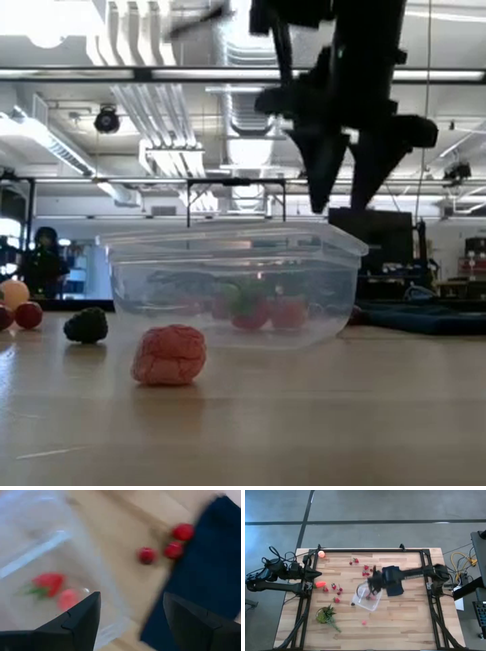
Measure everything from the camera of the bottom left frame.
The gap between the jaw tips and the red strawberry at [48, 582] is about 147 millimeters.
